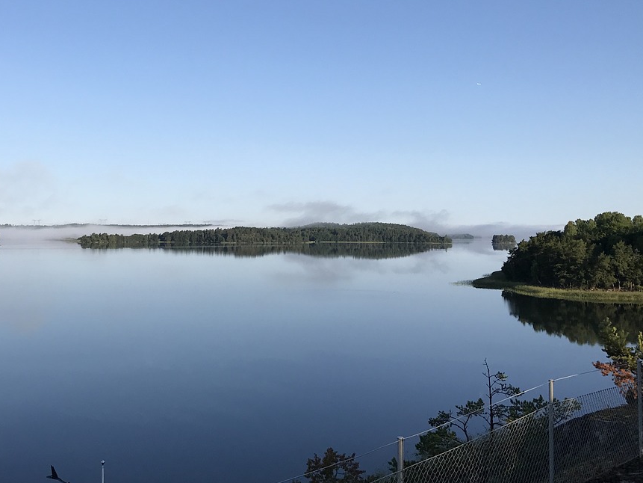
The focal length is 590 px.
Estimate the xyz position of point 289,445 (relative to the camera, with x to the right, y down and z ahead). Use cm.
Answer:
(-113, 674, 2014)

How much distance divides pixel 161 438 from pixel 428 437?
10445mm

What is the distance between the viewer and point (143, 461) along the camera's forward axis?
1872cm

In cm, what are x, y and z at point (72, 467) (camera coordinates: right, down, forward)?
(-754, 679, 1785)

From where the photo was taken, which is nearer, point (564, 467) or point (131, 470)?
point (564, 467)

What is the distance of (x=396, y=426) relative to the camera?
22.2 m

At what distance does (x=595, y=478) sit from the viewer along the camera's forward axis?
865 cm

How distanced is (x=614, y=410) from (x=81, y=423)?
17864 millimetres

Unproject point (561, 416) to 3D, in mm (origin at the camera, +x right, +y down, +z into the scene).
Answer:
(4846, 3511, 12717)

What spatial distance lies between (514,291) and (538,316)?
23.6 meters

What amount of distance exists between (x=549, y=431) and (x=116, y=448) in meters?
16.1

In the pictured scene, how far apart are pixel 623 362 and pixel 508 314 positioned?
140 ft

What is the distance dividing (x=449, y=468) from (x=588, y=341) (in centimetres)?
3753

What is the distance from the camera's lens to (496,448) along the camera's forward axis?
12.1m

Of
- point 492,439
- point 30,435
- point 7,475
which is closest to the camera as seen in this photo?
point 492,439

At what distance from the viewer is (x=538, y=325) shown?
52563 millimetres

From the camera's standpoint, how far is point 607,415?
12.6m

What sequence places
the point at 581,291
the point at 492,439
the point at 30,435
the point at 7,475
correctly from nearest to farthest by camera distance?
1. the point at 492,439
2. the point at 7,475
3. the point at 30,435
4. the point at 581,291

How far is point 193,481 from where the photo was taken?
17350mm

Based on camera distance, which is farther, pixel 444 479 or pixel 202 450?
pixel 202 450

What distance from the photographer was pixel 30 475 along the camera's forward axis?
690 inches

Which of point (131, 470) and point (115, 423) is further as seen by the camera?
point (115, 423)

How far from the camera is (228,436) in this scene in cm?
2110
